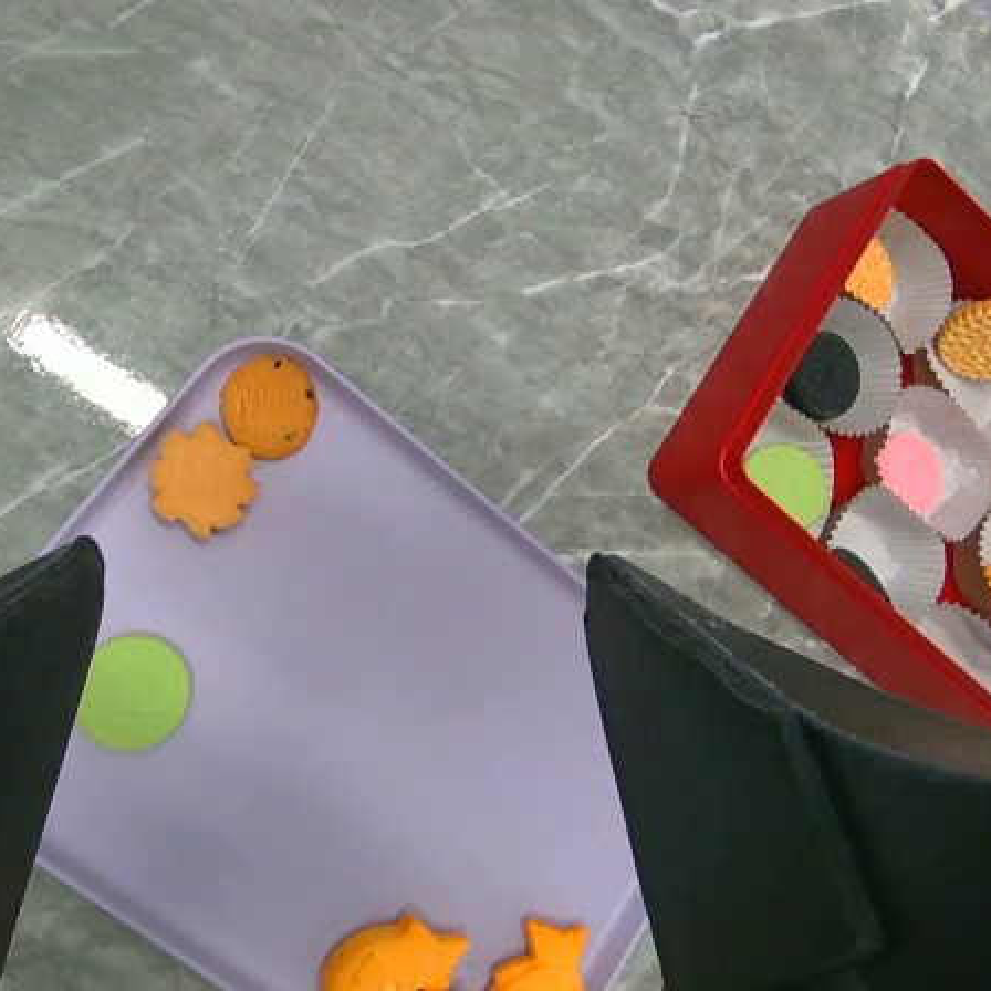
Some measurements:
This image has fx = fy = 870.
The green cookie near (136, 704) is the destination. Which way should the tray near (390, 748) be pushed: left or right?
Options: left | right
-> left
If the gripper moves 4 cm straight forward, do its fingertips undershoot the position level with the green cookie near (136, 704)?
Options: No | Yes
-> Yes
